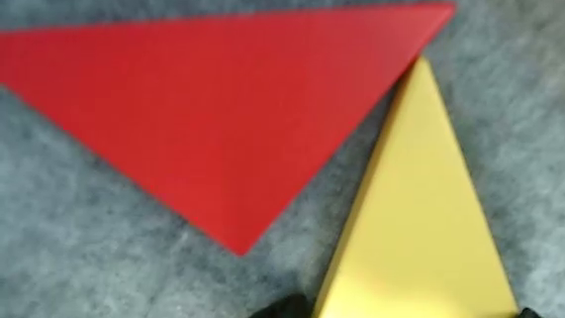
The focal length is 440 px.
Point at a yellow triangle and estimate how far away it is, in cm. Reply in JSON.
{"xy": [417, 289], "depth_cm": 8.8}
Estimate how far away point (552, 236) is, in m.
0.087
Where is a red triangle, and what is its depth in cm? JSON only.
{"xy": [219, 111], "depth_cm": 7.3}
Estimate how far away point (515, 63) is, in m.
0.075
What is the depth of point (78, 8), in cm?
7.2
